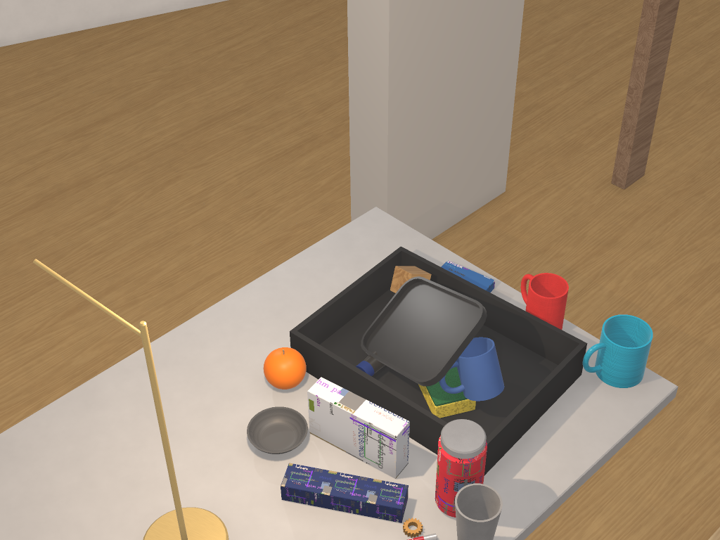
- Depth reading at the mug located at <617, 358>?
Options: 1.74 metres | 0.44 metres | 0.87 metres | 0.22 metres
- 1.74 metres
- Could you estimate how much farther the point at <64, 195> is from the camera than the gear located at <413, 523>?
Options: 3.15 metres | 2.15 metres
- 2.15 metres
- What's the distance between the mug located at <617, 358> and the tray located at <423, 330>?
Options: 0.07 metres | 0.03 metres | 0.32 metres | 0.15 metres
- 0.32 metres
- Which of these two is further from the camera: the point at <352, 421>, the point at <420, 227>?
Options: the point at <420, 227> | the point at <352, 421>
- the point at <420, 227>
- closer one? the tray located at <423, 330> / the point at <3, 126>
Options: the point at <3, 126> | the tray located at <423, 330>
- the tray located at <423, 330>
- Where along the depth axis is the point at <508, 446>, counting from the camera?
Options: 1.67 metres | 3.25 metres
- 1.67 metres
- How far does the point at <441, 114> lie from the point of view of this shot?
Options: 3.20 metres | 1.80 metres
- 3.20 metres
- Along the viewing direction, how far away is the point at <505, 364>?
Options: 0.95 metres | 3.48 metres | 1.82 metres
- 1.82 metres
